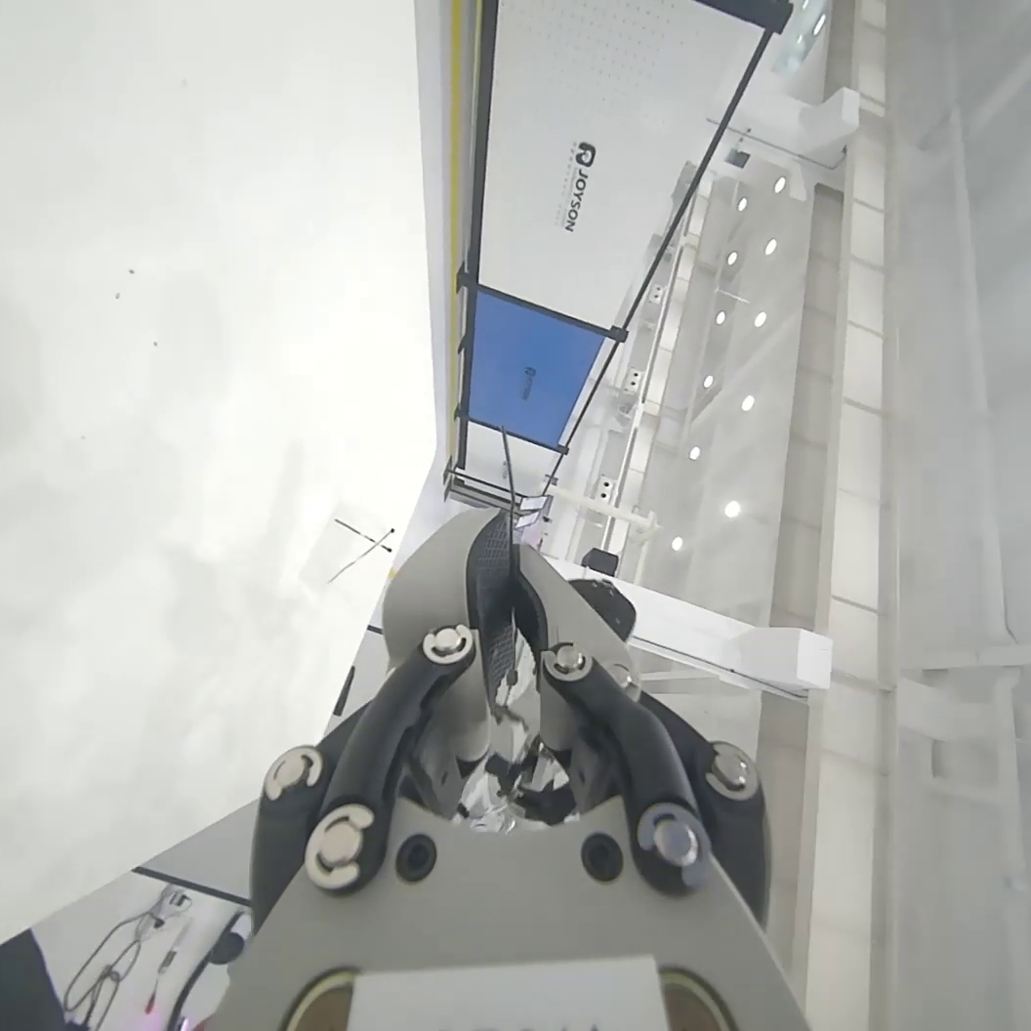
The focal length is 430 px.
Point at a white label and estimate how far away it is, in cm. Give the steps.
Pixel: (592, 993)
Endpoints: (353, 993), (661, 993)
Apparent size = 661 − 353 = 308 px
Physical size ≈ 3.4 cm
Distance = focal length × physical size / apparent size = 430 × 3.4 / 308 = 4.7 cm
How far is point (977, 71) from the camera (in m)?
3.089
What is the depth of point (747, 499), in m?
3.644
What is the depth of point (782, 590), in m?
3.163
